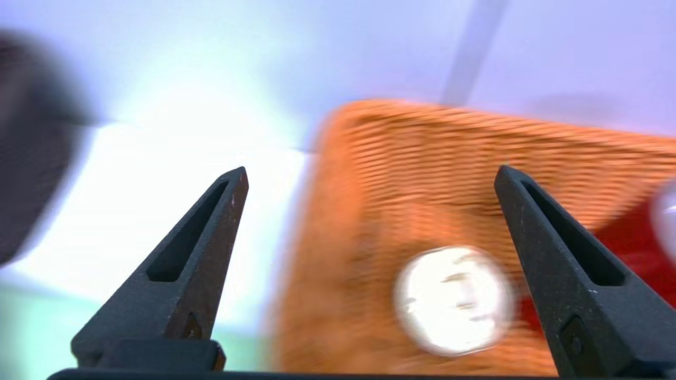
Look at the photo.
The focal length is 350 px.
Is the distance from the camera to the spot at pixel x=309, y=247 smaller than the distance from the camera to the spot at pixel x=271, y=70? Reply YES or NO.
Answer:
YES.
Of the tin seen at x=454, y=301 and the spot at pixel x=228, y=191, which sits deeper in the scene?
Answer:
The tin seen at x=454, y=301.
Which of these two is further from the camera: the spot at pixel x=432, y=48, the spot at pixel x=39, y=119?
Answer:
The spot at pixel x=39, y=119.
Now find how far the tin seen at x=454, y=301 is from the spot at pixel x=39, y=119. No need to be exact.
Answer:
32cm.
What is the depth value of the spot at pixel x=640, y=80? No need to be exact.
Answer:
19cm.
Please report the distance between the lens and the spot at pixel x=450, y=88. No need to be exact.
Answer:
23cm.
